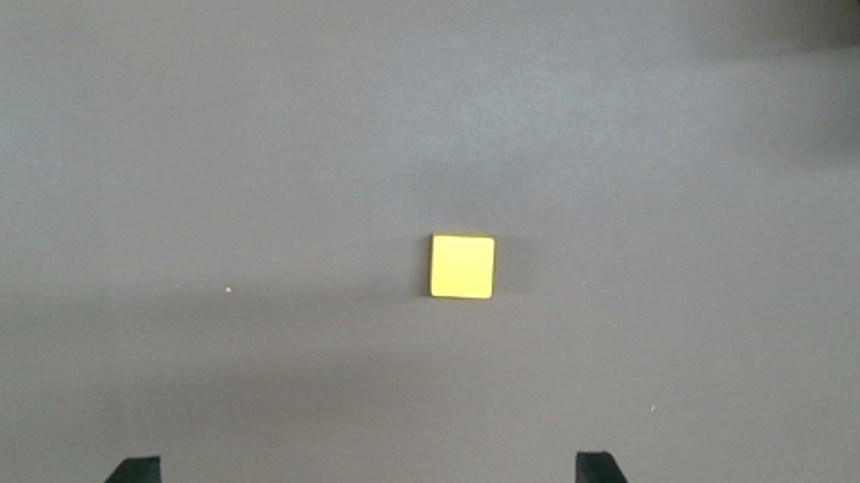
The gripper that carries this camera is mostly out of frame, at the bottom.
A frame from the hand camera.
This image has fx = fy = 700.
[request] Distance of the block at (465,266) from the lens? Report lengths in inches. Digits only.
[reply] 22.5
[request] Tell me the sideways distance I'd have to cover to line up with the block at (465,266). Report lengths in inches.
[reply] 2.1 to the right
